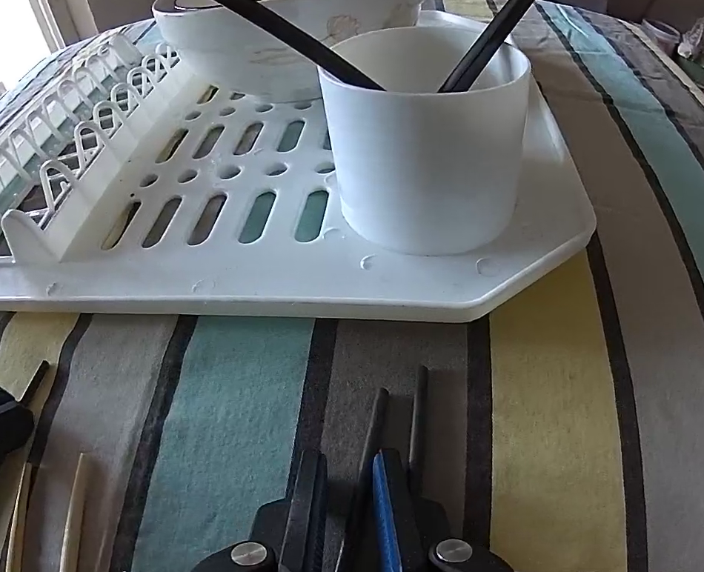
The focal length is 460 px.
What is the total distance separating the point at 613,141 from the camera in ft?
0.726

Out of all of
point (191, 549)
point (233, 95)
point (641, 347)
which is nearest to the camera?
point (191, 549)

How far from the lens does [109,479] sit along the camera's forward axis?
123 mm

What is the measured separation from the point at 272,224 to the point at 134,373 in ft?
0.253

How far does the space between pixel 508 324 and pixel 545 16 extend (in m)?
0.375

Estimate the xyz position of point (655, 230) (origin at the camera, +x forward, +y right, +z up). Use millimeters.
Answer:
(177, 140, 31)

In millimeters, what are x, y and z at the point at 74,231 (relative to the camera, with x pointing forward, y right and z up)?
(189, -132, 30)

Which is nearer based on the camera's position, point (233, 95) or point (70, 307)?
point (70, 307)

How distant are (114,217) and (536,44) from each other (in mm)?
327

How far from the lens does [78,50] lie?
1.452 ft

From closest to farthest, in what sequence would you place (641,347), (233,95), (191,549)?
(191,549), (641,347), (233,95)

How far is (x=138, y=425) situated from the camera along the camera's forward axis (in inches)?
5.32

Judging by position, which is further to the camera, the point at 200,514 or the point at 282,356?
the point at 282,356

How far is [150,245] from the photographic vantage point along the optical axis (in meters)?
0.179

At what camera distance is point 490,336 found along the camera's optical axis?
148 millimetres

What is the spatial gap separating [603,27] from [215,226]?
0.432m

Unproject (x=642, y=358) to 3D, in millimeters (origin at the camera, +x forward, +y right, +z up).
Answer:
(138, 104, -23)

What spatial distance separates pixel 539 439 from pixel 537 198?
9.1cm

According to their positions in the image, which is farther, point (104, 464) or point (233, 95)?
point (233, 95)

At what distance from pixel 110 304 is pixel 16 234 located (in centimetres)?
6.9

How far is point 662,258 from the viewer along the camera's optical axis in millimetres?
167

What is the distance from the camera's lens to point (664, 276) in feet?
0.526

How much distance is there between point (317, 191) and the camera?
0.191m
